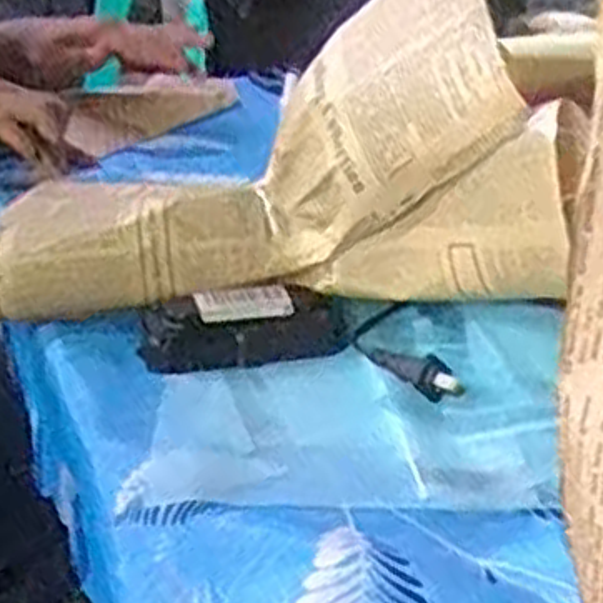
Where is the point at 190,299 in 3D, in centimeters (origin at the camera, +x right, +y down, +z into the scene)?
(-5.9, -0.1, 60.4)

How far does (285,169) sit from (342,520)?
0.208 metres

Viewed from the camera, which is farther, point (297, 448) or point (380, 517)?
point (297, 448)

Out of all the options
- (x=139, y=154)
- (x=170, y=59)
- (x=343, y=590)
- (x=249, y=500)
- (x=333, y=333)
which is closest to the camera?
(x=343, y=590)

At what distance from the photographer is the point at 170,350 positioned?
0.594 meters

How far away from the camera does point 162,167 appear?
0.894 m

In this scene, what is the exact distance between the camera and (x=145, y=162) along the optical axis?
2.918 ft

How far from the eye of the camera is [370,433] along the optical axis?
52.6 centimetres

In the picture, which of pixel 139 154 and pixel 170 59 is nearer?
pixel 139 154

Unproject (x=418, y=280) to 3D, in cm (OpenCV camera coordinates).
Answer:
(6.1, -1.1, 59.6)

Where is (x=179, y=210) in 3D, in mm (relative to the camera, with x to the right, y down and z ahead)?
(-67, -50, 626)

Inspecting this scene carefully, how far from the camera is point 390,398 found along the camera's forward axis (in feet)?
1.799

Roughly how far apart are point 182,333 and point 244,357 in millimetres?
35

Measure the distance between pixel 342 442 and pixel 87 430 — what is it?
0.429 ft

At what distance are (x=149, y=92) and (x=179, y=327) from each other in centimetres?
48.5

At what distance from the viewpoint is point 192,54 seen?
1.089 m

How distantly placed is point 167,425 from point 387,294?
0.139m

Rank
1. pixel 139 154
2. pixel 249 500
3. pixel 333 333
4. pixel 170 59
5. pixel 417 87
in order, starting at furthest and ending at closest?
pixel 170 59 > pixel 139 154 > pixel 333 333 > pixel 417 87 > pixel 249 500

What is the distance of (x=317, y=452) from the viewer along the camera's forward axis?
521 millimetres

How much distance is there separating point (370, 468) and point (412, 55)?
0.648 feet

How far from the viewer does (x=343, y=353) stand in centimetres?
60.1

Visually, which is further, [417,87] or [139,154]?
[139,154]

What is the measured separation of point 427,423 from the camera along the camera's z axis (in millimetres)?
527
